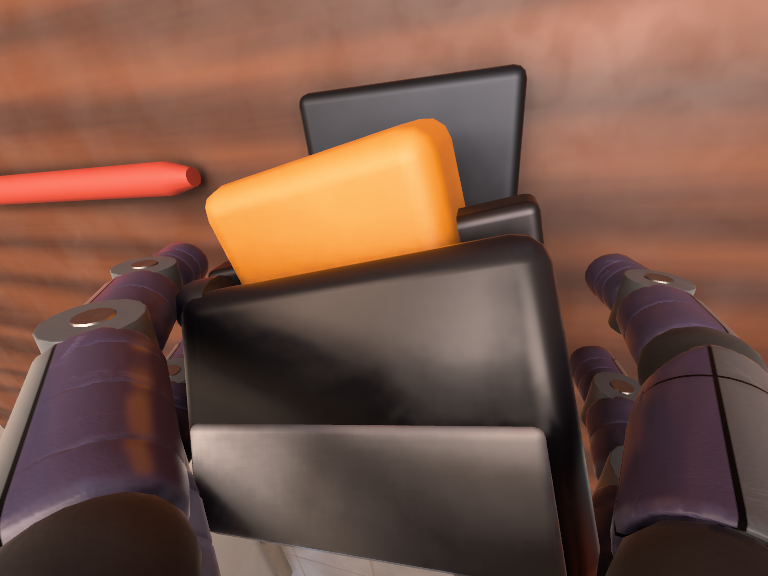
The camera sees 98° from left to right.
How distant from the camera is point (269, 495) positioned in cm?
8.7

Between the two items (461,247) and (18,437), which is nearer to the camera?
(18,437)

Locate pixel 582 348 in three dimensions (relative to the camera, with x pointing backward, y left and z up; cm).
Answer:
(-15.5, -9.2, -2.8)

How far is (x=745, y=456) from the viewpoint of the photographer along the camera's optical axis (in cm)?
4.5

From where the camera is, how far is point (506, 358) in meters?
0.068

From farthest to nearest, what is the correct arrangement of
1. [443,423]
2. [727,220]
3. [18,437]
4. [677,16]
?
[727,220] > [677,16] > [443,423] > [18,437]

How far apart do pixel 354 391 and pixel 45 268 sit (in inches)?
15.68

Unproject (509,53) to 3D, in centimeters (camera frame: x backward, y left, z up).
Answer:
(-15.2, -5.7, 10.6)

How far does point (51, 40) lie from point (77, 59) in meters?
0.018

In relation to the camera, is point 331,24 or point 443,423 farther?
point 331,24

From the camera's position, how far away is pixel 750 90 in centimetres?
13.7

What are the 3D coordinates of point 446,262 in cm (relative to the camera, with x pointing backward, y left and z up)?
(-7.4, -1.4, 0.6)

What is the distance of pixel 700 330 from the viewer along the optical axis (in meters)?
0.078

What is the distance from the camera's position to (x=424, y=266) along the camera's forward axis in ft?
0.248

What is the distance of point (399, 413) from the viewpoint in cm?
7.6

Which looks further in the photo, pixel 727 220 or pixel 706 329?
pixel 727 220

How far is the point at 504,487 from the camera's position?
6.6cm

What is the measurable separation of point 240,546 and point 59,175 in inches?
101.10

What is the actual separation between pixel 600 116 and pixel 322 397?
171mm

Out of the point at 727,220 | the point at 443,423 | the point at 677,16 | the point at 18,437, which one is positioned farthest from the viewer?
the point at 727,220

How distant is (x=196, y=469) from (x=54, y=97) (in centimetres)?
27.9

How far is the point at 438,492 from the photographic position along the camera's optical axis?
71 millimetres

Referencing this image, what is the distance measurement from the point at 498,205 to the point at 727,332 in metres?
0.062
